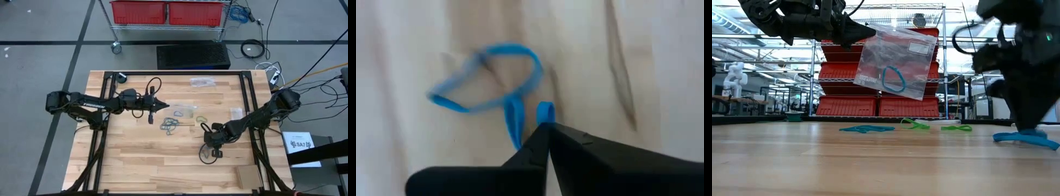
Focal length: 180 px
The surface at (525, 85) appears at a camera distance of 12 cm.
Of the surface at (376, 151) and the surface at (605, 120), the more remote from the camera is the surface at (376, 151).
Of the surface at (503, 24) and the surface at (392, 172), the one farther from the camera is the surface at (392, 172).
The distance from the camera to the surface at (470, 45) is 12 cm.
The distance between the lens and the surface at (414, 64) is 13 cm.
